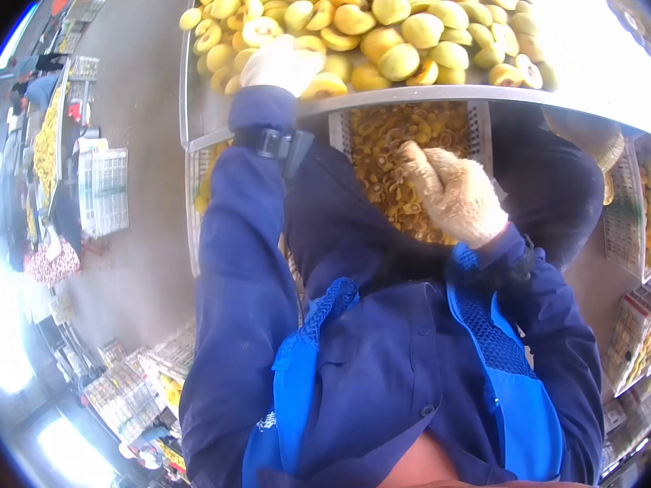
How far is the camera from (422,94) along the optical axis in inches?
11.57

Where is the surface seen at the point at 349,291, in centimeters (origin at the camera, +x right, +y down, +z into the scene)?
(3.8, 7.4, 38.6)

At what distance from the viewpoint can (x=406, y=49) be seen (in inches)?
10.43

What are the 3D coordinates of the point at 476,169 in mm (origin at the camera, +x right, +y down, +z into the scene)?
(172, -86, 242)

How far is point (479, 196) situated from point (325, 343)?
23.4cm

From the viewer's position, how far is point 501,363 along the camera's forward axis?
177 millimetres

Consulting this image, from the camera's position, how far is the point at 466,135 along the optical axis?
535 millimetres

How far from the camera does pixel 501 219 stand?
0.783 feet

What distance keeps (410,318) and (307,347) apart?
12.2cm

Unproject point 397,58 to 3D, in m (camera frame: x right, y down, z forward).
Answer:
(0.099, -0.266, 0.275)

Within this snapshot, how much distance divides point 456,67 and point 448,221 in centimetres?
24.9

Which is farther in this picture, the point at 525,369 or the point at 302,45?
the point at 302,45

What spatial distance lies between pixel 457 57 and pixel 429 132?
0.296 m

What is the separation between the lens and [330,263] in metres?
0.412

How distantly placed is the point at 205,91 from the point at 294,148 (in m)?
0.335

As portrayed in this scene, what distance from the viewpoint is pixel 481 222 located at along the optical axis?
236mm

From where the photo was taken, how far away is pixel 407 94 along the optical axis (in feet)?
0.985

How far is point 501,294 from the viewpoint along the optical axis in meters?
0.268

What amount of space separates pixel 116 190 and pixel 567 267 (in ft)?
6.302
